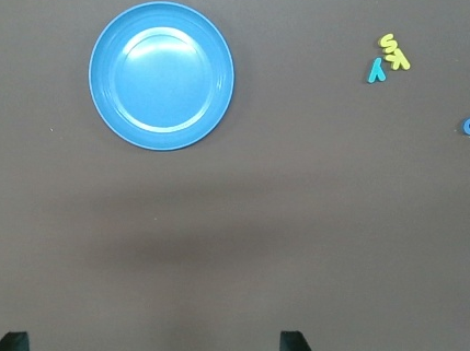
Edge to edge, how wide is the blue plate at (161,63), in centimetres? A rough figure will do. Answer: Approximately 20 cm.
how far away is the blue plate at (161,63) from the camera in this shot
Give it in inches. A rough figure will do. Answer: About 23 in.
